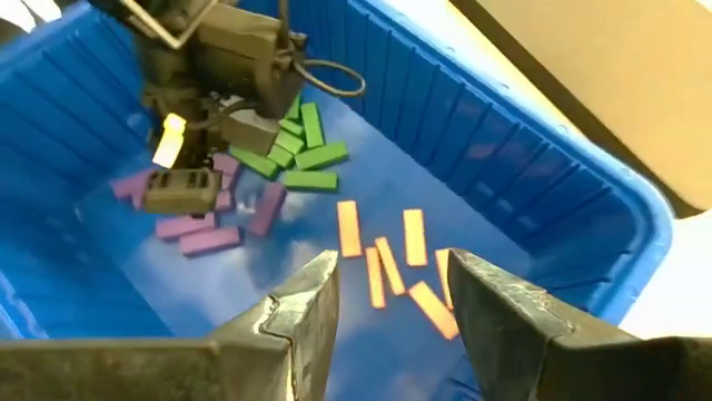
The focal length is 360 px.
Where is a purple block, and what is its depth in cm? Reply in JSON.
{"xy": [273, 194], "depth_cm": 51.0}
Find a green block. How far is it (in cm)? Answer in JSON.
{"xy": [327, 155], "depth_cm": 52.0}
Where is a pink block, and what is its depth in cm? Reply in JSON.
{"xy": [174, 227], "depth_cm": 48.1}
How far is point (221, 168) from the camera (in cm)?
52.5
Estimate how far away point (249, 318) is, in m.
0.07
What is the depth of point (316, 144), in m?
0.53
